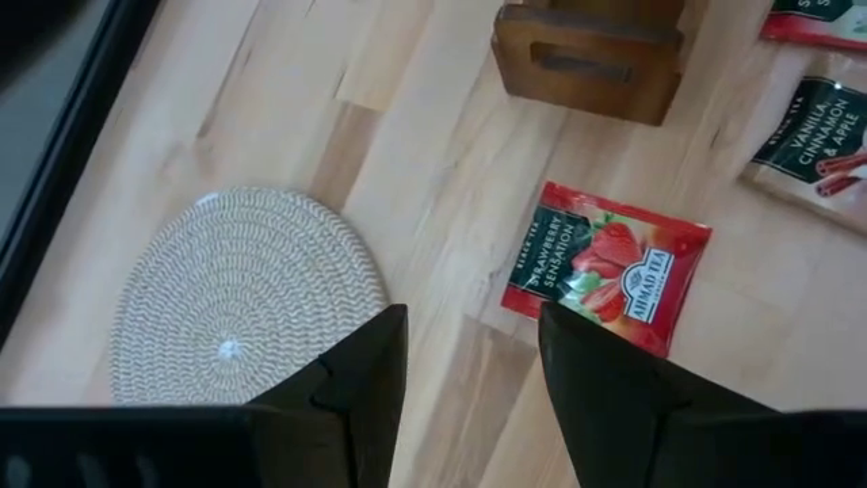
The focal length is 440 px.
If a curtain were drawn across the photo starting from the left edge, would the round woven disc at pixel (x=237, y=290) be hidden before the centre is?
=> yes
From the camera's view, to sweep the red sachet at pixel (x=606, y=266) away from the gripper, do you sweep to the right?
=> yes
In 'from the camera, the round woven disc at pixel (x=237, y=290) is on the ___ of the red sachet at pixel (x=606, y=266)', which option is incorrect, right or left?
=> right
